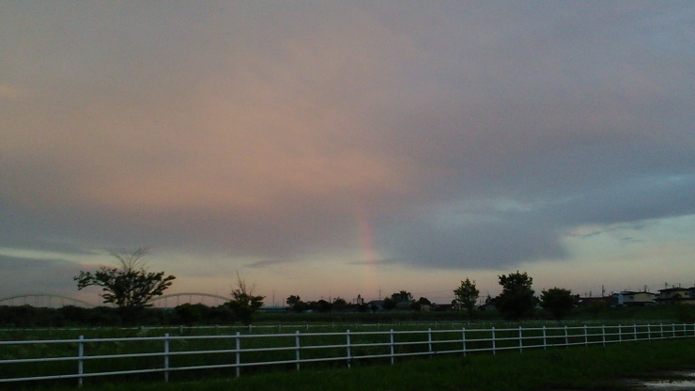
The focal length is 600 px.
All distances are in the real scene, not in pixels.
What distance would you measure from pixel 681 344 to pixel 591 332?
928 cm

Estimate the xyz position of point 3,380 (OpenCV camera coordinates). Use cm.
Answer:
(-695, 373, 1222)

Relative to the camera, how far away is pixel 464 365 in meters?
20.4

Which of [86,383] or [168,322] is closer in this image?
[86,383]

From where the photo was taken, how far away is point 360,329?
1545 inches

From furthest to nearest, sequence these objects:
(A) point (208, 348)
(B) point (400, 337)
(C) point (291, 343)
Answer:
(B) point (400, 337) → (C) point (291, 343) → (A) point (208, 348)

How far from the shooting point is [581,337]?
113ft

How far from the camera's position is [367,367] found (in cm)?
1945

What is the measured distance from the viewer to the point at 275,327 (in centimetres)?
4481

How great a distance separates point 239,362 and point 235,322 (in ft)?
134

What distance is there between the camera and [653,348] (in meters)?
29.8

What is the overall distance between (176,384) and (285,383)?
8.72ft

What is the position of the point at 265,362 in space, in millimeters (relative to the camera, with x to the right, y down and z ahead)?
(-2429, 4927, 17875)

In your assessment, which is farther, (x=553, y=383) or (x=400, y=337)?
(x=400, y=337)

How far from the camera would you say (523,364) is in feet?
68.8

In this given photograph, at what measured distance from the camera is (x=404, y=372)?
17984mm

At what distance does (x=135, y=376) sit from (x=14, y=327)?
29718 mm

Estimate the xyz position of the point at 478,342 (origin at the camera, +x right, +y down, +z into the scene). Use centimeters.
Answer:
(640, 718, 2953)

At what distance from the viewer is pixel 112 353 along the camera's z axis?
17.3 meters

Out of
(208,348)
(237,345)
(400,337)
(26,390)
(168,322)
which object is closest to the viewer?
(26,390)

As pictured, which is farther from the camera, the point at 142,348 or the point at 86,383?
the point at 142,348

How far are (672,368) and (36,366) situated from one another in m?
21.7

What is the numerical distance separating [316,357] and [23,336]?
39.8ft
